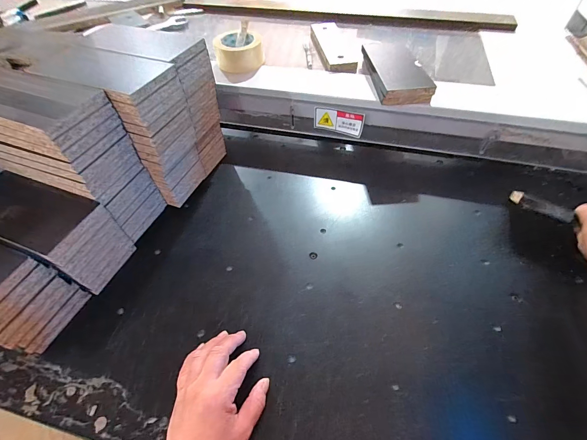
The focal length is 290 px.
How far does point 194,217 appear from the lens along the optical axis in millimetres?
543

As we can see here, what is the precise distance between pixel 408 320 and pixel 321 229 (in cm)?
19.2

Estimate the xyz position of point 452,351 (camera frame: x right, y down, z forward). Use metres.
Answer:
(0.206, 0.171, 0.382)

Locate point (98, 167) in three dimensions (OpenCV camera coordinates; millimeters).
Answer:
(-263, -71, 398)

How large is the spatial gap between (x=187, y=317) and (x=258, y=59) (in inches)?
22.03

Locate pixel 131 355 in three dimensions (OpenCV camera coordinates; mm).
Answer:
(-215, 181, 393)

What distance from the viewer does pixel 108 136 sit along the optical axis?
1.316 ft

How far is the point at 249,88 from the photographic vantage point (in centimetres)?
60.9

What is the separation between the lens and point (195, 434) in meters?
0.294

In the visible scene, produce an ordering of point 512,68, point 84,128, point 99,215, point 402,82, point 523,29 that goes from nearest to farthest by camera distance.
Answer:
point 84,128, point 99,215, point 402,82, point 512,68, point 523,29

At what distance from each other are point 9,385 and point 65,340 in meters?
0.071

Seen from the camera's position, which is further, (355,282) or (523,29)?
(523,29)

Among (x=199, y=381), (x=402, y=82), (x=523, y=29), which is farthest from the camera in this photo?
(x=523, y=29)

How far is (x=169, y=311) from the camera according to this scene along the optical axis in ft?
1.398

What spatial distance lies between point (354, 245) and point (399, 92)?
286mm

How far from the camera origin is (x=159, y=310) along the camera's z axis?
0.430 m

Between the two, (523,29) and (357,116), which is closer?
(357,116)

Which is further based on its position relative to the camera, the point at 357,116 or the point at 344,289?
the point at 357,116

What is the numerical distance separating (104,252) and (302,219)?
312 mm

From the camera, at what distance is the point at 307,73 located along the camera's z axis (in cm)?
63.5

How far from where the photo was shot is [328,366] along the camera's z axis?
14.84 inches

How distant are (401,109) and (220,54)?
1.317 ft

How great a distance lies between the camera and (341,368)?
1.230 ft
